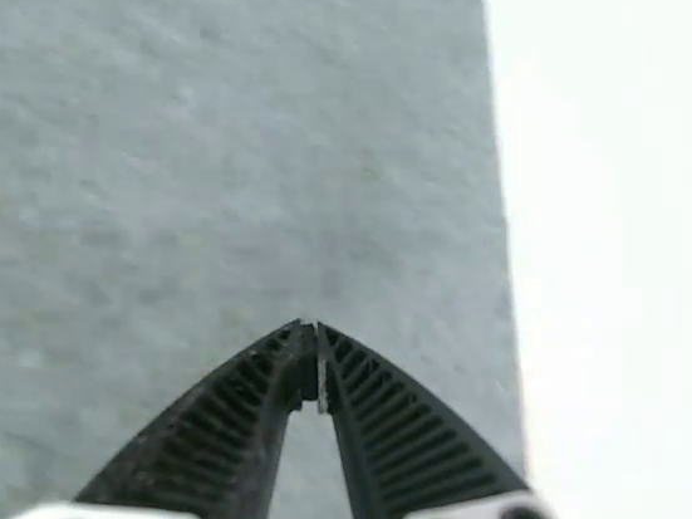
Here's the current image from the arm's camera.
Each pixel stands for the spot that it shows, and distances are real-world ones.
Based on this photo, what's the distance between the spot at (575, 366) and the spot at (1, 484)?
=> 32.2 cm.
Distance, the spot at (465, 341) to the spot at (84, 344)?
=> 21.4 cm.
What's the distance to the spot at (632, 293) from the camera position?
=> 34.6 cm.
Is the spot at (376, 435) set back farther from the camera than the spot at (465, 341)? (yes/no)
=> No.
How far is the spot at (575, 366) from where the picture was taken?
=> 37.4 cm.
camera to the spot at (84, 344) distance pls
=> 24.3 cm.
